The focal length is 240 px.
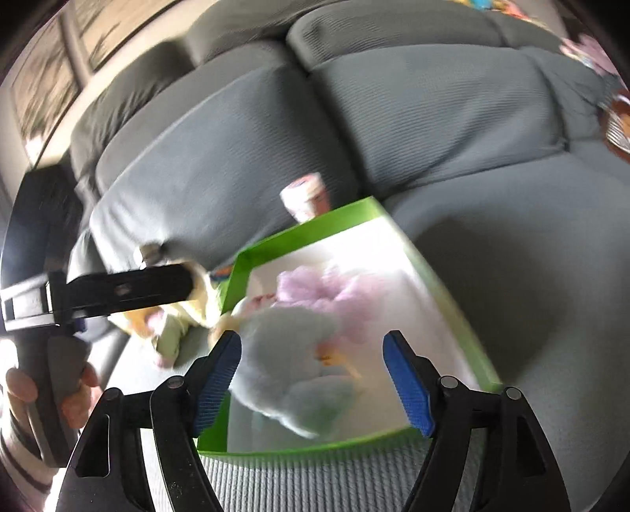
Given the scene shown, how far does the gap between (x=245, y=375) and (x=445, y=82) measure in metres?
0.596

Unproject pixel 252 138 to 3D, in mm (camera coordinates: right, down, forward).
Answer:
(-107, -236, 383)

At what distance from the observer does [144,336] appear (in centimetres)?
41.0

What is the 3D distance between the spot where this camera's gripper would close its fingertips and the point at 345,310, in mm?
102

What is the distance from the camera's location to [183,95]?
0.456 m

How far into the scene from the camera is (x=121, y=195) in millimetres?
438

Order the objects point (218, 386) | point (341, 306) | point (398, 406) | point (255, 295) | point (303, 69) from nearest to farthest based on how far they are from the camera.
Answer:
point (218, 386) → point (398, 406) → point (341, 306) → point (255, 295) → point (303, 69)

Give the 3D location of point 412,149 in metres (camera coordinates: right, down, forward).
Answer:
(0.201, -0.240, 0.416)

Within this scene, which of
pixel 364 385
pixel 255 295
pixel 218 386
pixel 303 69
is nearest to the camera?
pixel 218 386

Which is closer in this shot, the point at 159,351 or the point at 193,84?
the point at 159,351

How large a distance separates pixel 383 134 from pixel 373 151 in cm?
4.3

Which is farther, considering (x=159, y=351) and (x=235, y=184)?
(x=235, y=184)

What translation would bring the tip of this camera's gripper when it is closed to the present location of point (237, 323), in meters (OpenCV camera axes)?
(-0.050, -0.001, 0.023)

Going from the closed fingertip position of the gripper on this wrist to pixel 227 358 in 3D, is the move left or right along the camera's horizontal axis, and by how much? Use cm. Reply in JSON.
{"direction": "left", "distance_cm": 3.7}

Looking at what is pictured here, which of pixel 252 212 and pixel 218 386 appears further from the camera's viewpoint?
pixel 252 212

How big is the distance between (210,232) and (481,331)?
0.469 meters

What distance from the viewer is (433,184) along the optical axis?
0.440 m

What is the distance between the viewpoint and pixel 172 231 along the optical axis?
448mm

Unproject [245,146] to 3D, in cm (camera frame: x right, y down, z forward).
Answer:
(-12.1, -22.2, 38.8)

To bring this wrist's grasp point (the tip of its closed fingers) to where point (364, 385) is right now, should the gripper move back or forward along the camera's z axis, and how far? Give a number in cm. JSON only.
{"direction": "forward", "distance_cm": 5.9}

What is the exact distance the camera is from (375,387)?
18.5 centimetres

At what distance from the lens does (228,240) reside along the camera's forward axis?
0.461 meters

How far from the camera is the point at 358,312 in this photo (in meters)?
0.230

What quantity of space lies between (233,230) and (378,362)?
1.197ft

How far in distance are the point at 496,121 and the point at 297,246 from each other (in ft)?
1.711

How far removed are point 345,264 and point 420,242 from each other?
0.390ft

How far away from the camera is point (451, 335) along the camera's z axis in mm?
165
